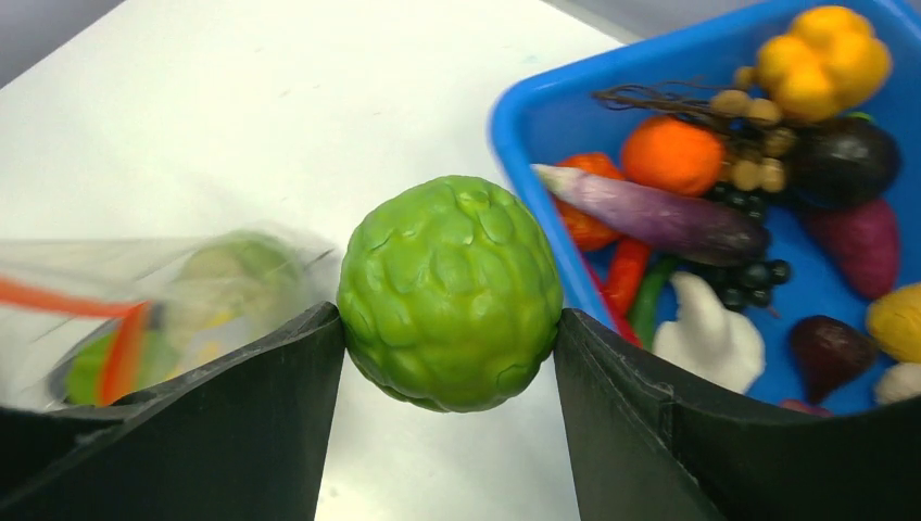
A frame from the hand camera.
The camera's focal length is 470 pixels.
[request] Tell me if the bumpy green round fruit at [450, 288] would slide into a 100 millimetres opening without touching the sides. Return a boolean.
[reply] true
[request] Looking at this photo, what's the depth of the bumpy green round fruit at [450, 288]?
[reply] About 11.8 centimetres from the camera.
